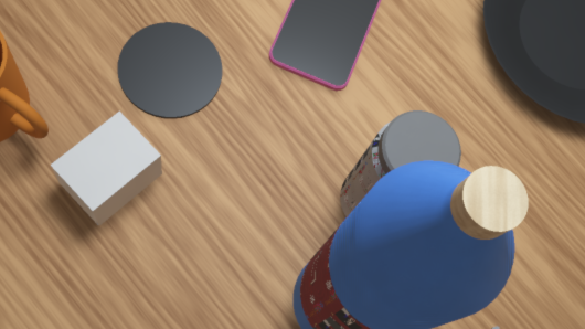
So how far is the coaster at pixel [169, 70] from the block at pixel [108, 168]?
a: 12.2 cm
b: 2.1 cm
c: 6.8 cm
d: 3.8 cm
a

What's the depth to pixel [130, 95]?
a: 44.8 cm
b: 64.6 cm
b

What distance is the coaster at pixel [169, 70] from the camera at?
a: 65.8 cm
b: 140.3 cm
a

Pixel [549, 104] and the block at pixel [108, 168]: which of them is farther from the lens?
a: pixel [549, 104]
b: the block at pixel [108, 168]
a

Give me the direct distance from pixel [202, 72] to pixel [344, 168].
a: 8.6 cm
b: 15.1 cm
b

